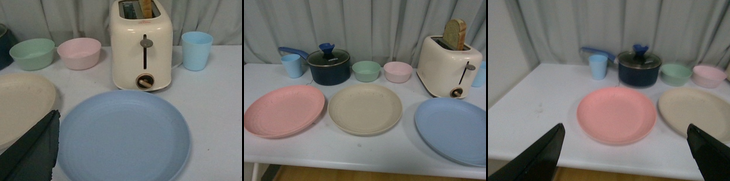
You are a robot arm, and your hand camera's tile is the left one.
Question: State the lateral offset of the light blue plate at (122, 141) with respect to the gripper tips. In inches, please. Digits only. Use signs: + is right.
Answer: -0.6

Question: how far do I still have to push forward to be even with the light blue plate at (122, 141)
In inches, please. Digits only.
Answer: 8.0

